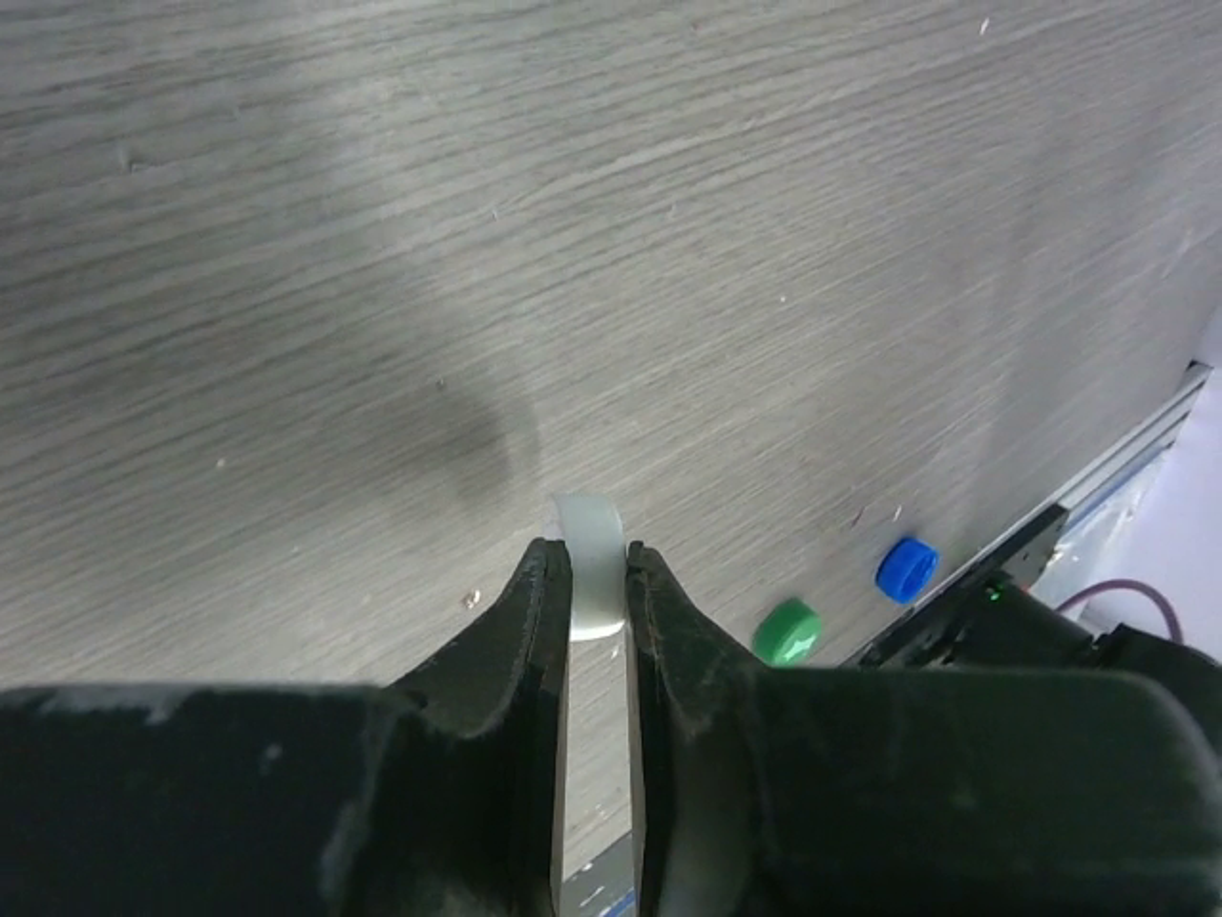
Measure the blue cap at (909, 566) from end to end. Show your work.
Real span ≈ 3.0 cm
Opposite edges: (889, 597), (925, 543)
Span in the image = √((925 - 889)² + (597 - 543)²) = 65 px
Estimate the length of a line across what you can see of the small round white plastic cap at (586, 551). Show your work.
Real span ≈ 3.0 cm
Opposite edges: (576, 493), (602, 636)
Span in the image = √((602 - 576)² + (636 - 493)²) = 145 px
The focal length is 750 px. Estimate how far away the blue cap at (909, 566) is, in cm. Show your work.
Distance from the camera = focal length × real span / span in the image = 750 × 3.0 / 65 = 34.6 cm
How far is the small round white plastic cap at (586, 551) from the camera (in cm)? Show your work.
Distance from the camera = focal length × real span / span in the image = 750 × 3.0 / 145 = 15.5 cm
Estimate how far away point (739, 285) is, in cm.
19.4
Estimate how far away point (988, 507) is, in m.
0.408
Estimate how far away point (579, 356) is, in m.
0.172
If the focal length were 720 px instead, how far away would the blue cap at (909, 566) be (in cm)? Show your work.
Distance from the camera = focal length × real span / span in the image = 720 × 3.0 / 65 = 33.2 cm
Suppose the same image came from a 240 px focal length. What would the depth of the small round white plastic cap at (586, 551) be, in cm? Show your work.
Distance from the camera = focal length × real span / span in the image = 240 × 3.0 / 145 = 5.0 cm
